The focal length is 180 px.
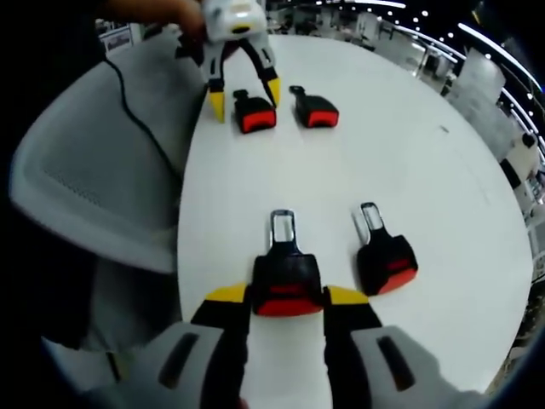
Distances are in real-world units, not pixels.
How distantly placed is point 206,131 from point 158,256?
18.5cm

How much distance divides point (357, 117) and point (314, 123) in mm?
105

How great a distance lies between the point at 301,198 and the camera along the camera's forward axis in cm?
18.0

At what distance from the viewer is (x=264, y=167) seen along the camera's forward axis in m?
0.199

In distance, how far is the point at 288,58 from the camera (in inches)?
18.05

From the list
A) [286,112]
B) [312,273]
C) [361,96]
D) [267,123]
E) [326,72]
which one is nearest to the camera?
[312,273]

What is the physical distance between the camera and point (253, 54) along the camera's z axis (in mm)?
188

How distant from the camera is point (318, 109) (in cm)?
21.1

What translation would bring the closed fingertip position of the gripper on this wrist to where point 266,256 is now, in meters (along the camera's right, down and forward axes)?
(-0.013, -0.026, 0.004)

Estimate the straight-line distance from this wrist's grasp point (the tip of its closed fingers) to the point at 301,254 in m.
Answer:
0.031

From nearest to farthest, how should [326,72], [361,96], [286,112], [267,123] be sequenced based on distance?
1. [267,123]
2. [286,112]
3. [361,96]
4. [326,72]

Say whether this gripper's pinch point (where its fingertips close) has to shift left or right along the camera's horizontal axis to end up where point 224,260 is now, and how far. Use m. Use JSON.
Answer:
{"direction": "left", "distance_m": 0.052}

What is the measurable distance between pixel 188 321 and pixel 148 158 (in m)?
0.178

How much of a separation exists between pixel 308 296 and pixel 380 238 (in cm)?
8.0

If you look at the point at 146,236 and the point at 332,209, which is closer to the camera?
the point at 146,236

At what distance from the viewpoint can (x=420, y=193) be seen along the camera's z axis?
0.190 metres

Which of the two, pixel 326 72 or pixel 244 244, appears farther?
pixel 326 72

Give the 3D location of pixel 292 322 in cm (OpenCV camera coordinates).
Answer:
(1.1, 9.2, 12.5)

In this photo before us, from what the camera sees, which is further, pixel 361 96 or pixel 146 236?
pixel 361 96

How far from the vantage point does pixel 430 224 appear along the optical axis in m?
0.169

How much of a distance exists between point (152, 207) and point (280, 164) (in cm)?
15.0

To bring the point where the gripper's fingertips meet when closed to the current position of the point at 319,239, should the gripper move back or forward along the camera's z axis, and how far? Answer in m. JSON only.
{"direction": "forward", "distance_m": 0.035}

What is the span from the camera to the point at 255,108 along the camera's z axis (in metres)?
0.207

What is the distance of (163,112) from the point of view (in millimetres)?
199

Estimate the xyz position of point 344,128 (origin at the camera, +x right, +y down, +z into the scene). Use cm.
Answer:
(10.0, -12.3, 24.3)

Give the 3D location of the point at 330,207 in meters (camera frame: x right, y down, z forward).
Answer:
(0.052, -0.001, 0.176)

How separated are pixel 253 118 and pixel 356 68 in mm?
560
